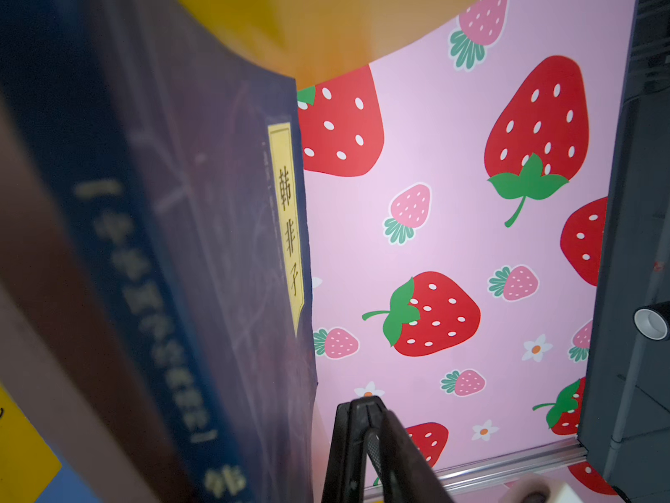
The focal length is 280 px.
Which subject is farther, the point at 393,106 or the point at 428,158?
the point at 428,158

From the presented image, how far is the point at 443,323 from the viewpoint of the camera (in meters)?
0.544

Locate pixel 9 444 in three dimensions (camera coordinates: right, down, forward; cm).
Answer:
(-24.6, 13.6, 19.2)

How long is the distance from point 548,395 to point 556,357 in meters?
0.096

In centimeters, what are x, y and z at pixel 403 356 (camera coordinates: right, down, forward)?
(13.3, 19.5, 55.7)

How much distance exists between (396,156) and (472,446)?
64.4cm

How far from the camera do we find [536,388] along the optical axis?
622 millimetres

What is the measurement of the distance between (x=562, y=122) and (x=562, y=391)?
525mm

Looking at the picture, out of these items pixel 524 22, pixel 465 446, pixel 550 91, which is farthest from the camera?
pixel 465 446

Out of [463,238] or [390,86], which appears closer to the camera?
[390,86]

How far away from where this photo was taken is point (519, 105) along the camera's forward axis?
442mm

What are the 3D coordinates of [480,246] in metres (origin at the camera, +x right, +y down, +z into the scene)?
(0.252, -0.007, 0.504)

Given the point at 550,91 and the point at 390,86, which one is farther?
the point at 550,91

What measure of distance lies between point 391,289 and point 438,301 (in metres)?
0.094

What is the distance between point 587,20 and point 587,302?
44.1cm

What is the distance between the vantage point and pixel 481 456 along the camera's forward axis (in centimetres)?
67.0

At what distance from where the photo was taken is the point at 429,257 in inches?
19.64

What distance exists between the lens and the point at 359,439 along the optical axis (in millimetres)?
125

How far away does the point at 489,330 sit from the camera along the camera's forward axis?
56.0cm

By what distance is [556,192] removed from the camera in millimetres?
492

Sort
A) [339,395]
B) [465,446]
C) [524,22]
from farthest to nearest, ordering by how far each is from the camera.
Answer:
[465,446]
[339,395]
[524,22]

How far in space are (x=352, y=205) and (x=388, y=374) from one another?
0.332 m

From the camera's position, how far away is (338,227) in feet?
1.516
